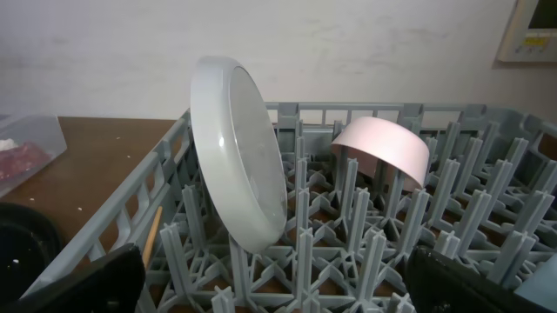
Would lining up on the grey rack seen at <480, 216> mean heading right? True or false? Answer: true
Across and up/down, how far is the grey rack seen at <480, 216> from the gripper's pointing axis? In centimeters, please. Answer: right 18.6 cm, down 8.5 cm
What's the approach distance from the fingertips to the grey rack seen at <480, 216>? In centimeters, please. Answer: 13.9 cm
